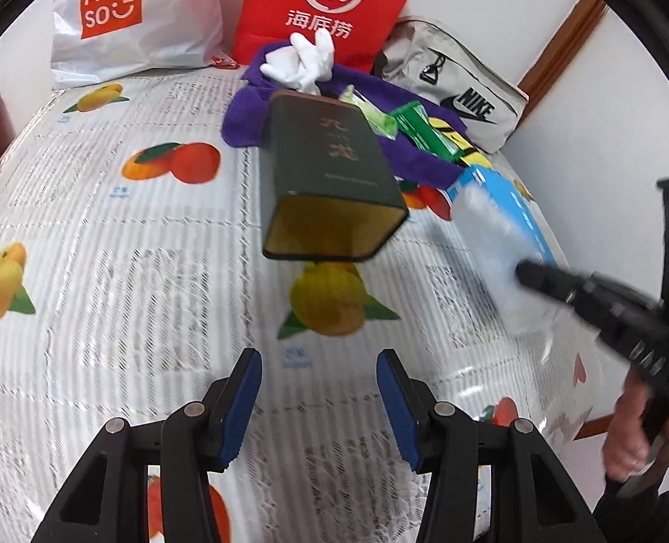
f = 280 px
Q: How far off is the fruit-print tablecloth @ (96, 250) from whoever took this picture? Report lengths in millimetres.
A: It's about 129 mm away.
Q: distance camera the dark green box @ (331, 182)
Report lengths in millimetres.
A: Around 140 mm.
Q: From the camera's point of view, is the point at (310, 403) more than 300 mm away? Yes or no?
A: no
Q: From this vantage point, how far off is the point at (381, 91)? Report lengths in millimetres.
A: Around 375 mm.
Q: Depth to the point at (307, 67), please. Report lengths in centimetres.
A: Maybe 24.1 cm.
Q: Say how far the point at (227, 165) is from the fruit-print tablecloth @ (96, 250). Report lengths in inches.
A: My estimate is 4.8 in.
